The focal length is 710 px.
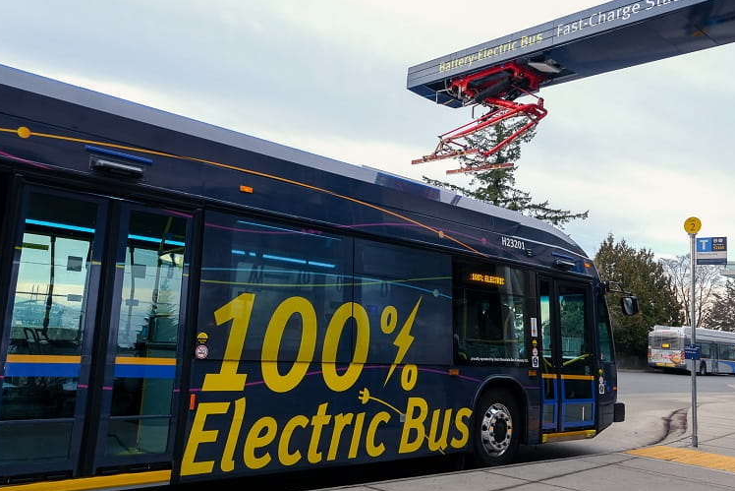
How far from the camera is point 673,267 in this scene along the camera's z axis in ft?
216

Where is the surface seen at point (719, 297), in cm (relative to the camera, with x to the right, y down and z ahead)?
(3904, 578, 7728)

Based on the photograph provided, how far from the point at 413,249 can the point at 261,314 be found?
2221mm

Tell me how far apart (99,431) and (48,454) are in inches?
14.5

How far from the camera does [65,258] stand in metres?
5.42

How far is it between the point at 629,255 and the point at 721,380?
51.7 feet

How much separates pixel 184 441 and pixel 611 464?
5.60 meters

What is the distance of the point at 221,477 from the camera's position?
6.20 m

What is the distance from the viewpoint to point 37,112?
209 inches

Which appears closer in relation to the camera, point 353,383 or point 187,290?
point 187,290

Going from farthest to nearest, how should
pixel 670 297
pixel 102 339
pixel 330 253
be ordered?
pixel 670 297
pixel 330 253
pixel 102 339

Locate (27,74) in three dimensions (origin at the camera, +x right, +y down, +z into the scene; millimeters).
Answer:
(-2576, -1296, 5459)

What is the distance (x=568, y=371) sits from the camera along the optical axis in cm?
1000

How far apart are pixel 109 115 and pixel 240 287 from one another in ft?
5.90

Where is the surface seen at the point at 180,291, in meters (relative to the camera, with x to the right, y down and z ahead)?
(-1.56, 0.39, 6.02)

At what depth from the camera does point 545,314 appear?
384 inches

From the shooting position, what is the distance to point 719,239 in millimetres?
11326

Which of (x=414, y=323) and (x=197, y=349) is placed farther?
(x=414, y=323)

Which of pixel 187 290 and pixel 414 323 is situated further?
pixel 414 323

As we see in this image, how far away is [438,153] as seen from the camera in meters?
11.5

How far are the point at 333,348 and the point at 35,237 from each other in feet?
9.62

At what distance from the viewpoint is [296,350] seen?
672 centimetres

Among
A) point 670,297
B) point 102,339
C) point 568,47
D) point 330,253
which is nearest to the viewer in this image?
point 102,339
